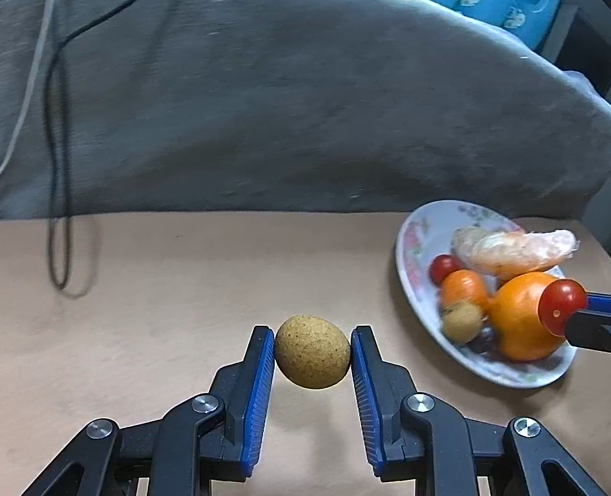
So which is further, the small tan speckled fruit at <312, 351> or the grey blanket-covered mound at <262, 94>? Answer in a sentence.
Between the small tan speckled fruit at <312, 351> and the grey blanket-covered mound at <262, 94>, the one lying at greater depth is the grey blanket-covered mound.
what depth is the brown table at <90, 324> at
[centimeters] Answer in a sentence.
The brown table at <90, 324> has a depth from the camera of 17.7 centimeters.
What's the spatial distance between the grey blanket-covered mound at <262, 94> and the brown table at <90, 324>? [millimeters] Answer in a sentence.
The actual distance between the grey blanket-covered mound at <262, 94> and the brown table at <90, 324> is close to 176 millimeters.
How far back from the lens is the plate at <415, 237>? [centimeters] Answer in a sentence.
The plate at <415, 237> sits 26.4 centimeters from the camera.
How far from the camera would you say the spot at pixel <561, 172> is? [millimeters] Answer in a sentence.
Looking through the camera, the spot at pixel <561, 172> is about 329 millimeters away.
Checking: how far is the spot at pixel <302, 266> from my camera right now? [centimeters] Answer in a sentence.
The distance between the lens and the spot at pixel <302, 266> is 25.1 centimeters.
